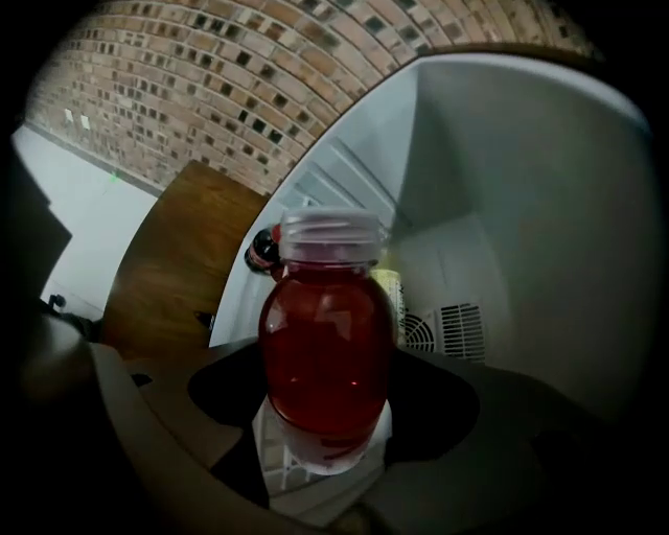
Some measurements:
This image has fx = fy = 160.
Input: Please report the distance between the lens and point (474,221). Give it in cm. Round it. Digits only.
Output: 17
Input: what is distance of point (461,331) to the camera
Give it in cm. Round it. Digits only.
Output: 15
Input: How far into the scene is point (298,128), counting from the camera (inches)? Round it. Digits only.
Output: 17
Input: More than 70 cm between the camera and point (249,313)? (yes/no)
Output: No
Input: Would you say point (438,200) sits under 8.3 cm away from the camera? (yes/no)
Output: No
